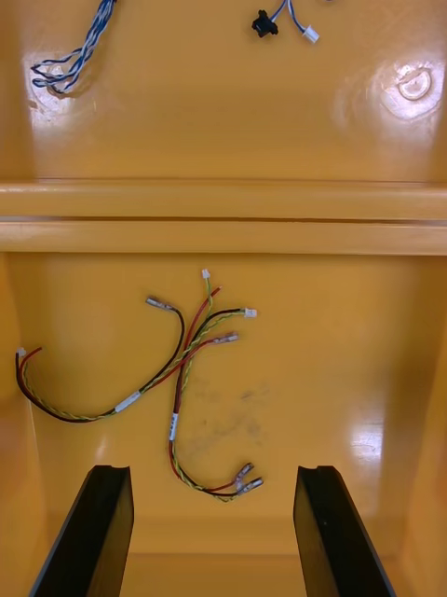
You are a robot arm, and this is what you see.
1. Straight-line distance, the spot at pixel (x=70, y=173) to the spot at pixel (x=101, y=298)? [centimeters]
It comes to 8.3 cm.
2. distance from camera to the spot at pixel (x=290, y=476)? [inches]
Close to 11.5 in.
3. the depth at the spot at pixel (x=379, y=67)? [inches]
Depth: 8.3 in.
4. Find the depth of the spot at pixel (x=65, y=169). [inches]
Around 9.0 in.
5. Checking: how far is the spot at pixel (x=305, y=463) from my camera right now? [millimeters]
Looks like 289 mm.
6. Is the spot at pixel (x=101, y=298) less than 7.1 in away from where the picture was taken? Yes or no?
No.
